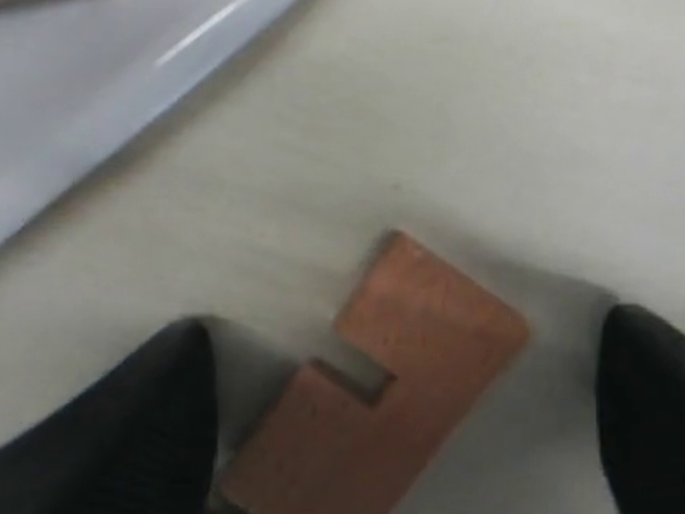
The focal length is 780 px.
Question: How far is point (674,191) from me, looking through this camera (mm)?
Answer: about 120 mm

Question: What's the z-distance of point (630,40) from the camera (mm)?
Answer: about 115 mm

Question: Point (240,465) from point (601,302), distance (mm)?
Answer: about 63 mm

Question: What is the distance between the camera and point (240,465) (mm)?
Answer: about 128 mm

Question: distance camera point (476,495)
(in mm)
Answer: about 132 mm

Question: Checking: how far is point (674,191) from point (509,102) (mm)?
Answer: about 29 mm

